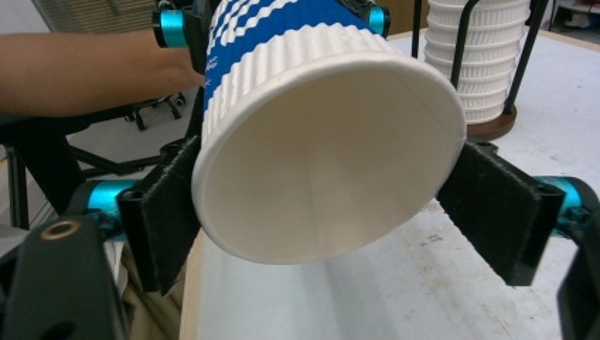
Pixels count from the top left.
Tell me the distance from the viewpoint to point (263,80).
Point (263,80) sits about 2.5 in away.
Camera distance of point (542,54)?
Somewhere near 16.4 in.
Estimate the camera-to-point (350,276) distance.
Somewhere near 7.7 in.
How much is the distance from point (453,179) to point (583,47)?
Straight line: 19.2 in.
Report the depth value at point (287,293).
I'd estimate 7.6 in.
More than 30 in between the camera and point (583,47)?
No.
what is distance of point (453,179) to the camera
That's 4.0 in.
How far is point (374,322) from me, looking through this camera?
About 6.8 in.
